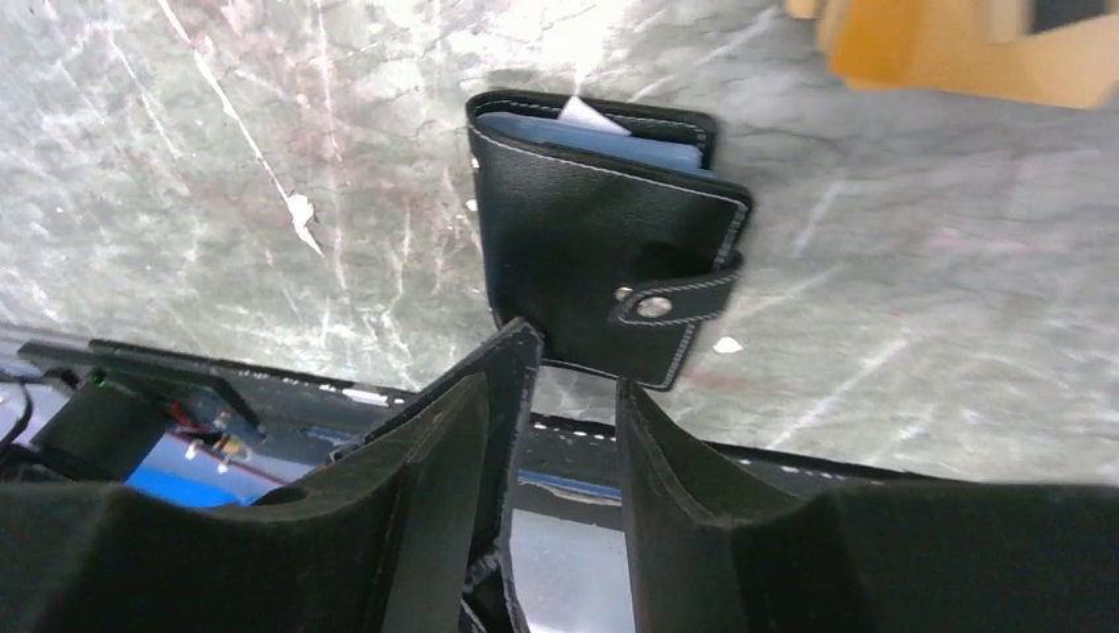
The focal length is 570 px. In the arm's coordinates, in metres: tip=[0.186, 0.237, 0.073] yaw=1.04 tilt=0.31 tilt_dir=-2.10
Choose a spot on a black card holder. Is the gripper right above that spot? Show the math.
Black card holder: at (611, 231)
Where the gripper would land: (601, 258)
Offset right in the image ≈ 0.003 m
Offset up in the image ≈ 0.012 m
Image right, in the arm's axes = (cos(yaw), sin(yaw)) = (cos(1.04), sin(1.04)) = (0.506, 0.862)
Image up, in the arm's axes = (-sin(yaw), cos(yaw)) = (-0.862, 0.506)
Move = offset right × image right + offset up × image up = 0.003 × (0.506, 0.862) + 0.012 × (-0.862, 0.506) = (-0.009, 0.009) m
Goal = tip + move = (0.186, 0.237) + (-0.009, 0.009) = (0.177, 0.246) m
Distance to move = √((-0.009)² + 0.009²) = 0.013 m
Lined up (within 0.02 m)? 0.013 < 0.02, so yes
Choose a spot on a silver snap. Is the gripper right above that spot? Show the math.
Silver snap: at (655, 306)
Where the gripper would land: (601, 258)
Offset right in the image ≈ 0.020 m
Offset up in the image ≈ -0.007 m
Image right, in the arm's axes = (cos(yaw), sin(yaw)) = (cos(1.04), sin(1.04)) = (0.506, 0.862)
Image up, in the arm's axes = (-sin(yaw), cos(yaw)) = (-0.862, 0.506)
Move = offset right × image right + offset up × image up = 0.020 × (0.506, 0.862) + (-0.007) × (-0.862, 0.506) = (0.016, 0.014) m
Goal = tip + move = (0.186, 0.237) + (0.016, 0.014) = (0.202, 0.251) m
Distance to move = √(0.016² + 0.014²) = 0.021 m
Lined up (within 0.02 m)? 0.021 ≥ 0.02, so no
